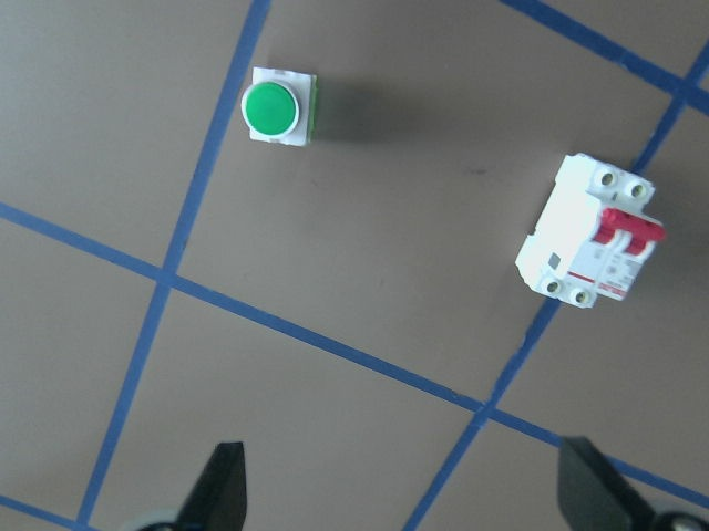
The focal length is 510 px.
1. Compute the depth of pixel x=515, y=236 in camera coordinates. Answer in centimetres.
About 34.1 cm.
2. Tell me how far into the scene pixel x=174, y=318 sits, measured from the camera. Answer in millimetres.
That's 368 mm.
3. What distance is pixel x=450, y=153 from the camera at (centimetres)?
Approximately 32.3 cm.
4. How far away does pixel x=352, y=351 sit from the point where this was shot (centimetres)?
That's 37.3 cm.
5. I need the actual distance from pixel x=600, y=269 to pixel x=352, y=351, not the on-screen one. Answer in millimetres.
About 175 mm, straight-line.
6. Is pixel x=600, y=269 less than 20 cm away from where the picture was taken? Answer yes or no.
No.
